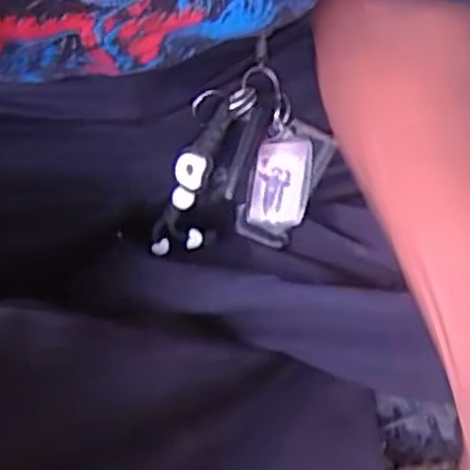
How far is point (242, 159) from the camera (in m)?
0.426
